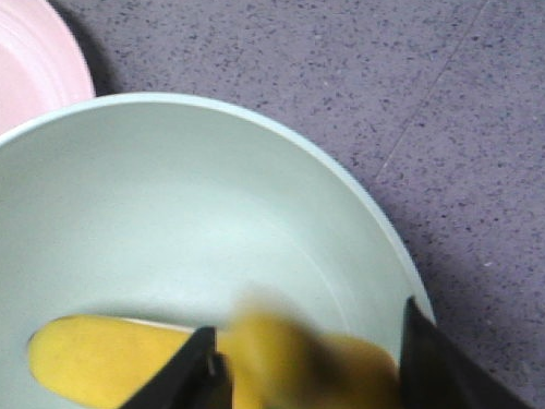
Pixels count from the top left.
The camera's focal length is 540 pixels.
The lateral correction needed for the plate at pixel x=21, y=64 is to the left.
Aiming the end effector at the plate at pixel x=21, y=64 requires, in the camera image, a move up.
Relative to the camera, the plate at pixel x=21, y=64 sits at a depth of 10.7 inches.
